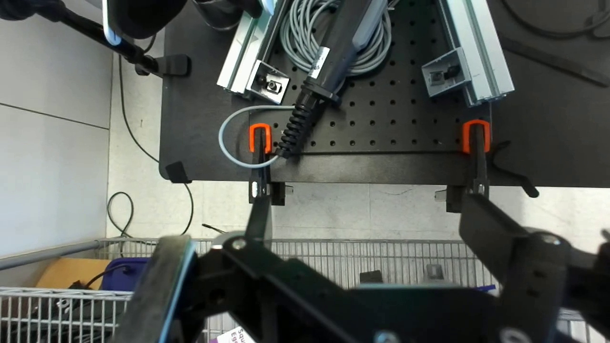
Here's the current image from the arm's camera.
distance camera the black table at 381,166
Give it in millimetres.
Somewhere near 452 millimetres.

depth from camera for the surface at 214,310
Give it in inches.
Looks like 4.5 inches.

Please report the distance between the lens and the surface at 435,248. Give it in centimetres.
Looks like 112.8 centimetres.

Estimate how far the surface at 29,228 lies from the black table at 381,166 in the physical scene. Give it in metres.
It comes to 1.158 metres.

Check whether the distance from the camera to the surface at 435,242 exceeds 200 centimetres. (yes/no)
no

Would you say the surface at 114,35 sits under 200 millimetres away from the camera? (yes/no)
no

